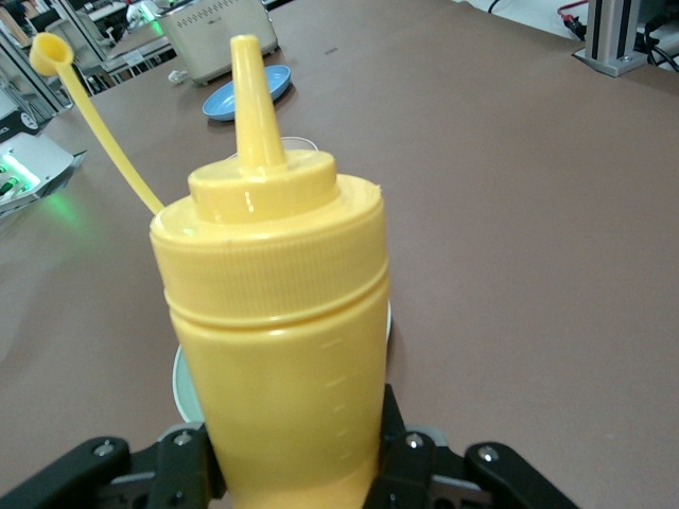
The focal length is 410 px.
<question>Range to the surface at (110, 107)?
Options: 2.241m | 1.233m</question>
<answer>1.233m</answer>
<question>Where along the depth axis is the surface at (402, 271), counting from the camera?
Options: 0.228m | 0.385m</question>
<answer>0.385m</answer>
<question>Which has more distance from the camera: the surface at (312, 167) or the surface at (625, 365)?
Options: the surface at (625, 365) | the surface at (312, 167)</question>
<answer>the surface at (625, 365)</answer>
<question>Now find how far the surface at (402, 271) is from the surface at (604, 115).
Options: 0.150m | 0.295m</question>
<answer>0.295m</answer>
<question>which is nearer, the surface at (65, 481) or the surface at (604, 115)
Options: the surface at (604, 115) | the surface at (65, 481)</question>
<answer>the surface at (65, 481)</answer>
